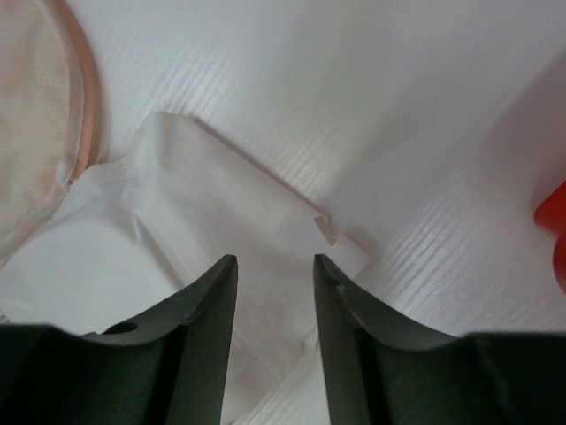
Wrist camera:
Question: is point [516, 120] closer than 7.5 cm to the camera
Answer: no

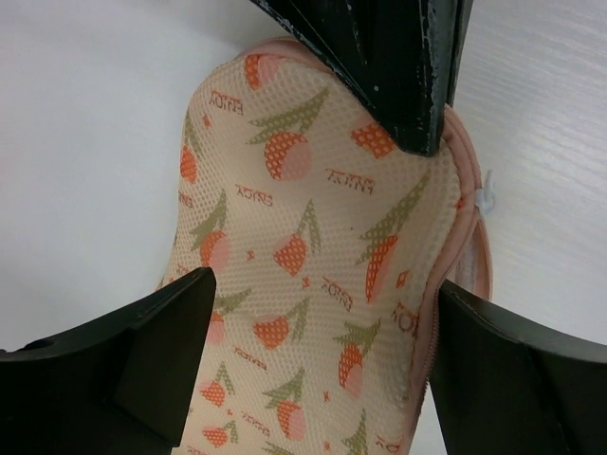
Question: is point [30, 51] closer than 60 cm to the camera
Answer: yes

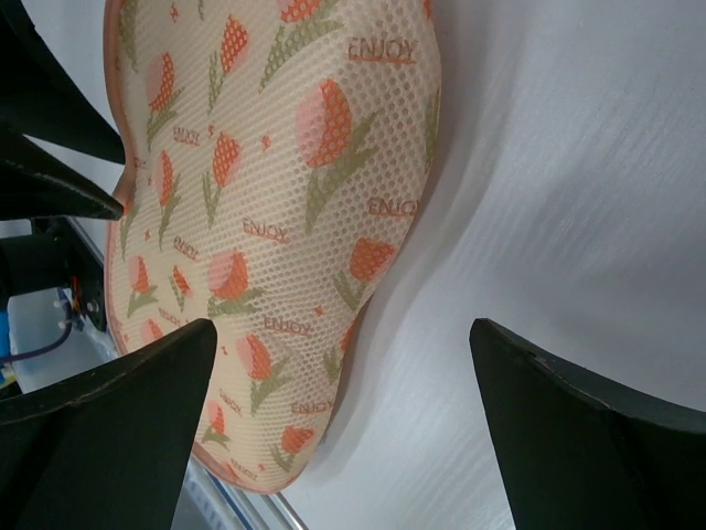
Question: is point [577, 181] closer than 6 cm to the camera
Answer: no

